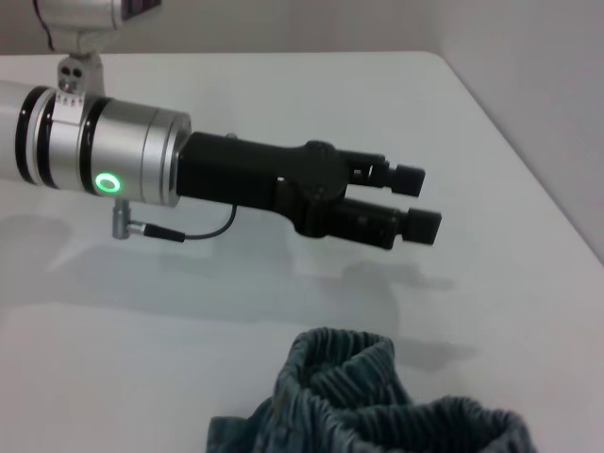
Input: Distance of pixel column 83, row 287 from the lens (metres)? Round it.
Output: It's 0.40 m away.
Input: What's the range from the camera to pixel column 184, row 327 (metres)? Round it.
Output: Its depth is about 0.38 m.
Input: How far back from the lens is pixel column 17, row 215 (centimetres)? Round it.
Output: Somewhere near 45 cm.
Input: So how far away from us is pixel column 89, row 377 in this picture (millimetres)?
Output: I'd estimate 351 mm.
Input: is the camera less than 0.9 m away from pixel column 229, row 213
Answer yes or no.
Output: Yes.
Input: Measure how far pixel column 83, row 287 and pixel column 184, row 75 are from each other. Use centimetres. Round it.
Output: ~30 cm
